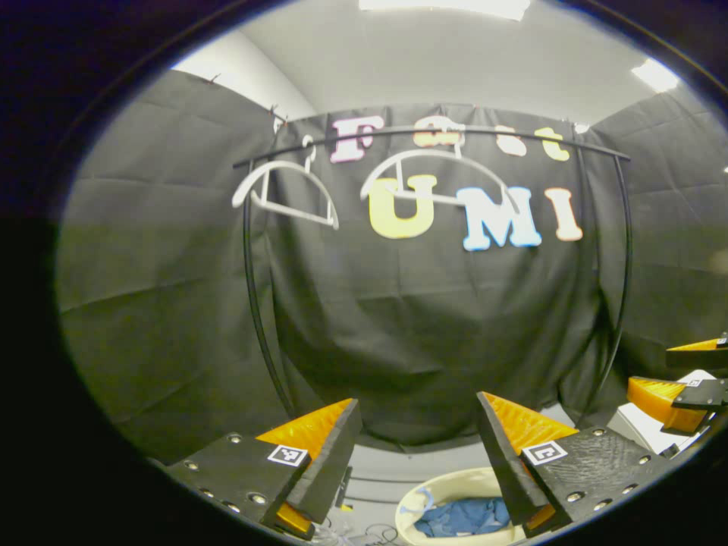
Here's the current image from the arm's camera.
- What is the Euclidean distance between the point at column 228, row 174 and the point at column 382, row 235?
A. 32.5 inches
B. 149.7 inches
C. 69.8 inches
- A
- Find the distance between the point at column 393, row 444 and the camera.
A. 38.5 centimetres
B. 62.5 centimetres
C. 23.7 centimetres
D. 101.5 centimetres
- D
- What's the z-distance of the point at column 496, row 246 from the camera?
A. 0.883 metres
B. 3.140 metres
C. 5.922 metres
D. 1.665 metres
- A
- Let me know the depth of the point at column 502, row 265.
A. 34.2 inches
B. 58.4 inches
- A
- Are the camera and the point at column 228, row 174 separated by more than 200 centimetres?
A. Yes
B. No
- B
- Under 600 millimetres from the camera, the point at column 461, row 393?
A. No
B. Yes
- A
